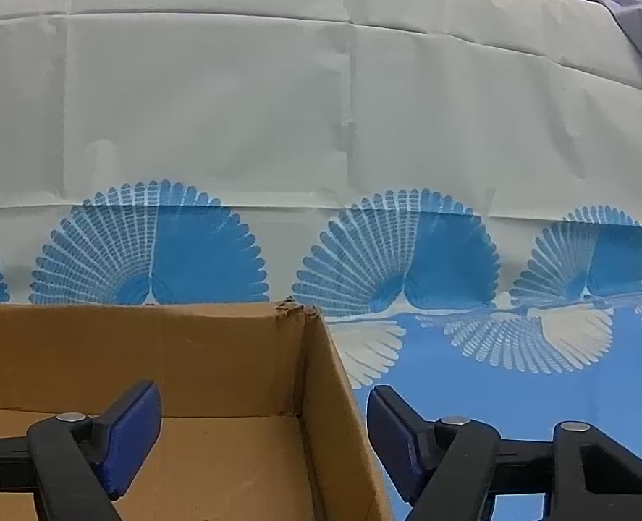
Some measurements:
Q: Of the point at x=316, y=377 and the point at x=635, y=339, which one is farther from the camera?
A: The point at x=635, y=339
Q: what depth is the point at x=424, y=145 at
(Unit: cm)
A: Roughly 63.2 cm
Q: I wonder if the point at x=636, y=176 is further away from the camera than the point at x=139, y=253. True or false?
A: True
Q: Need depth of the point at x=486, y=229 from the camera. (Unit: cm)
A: Roughly 65.8 cm
